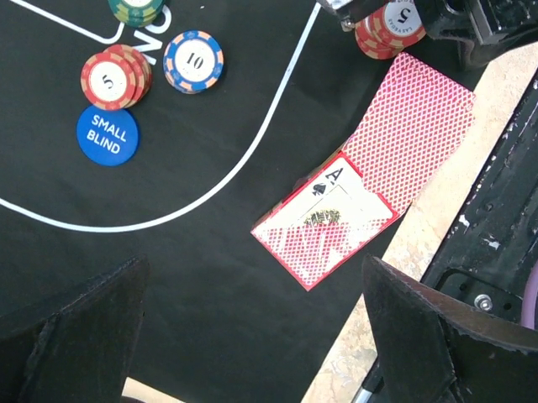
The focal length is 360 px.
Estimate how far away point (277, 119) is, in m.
0.27
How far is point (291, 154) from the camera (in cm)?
27.9
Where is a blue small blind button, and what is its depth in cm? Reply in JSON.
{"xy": [107, 134], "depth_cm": 27.6}
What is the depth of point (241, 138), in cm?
27.8
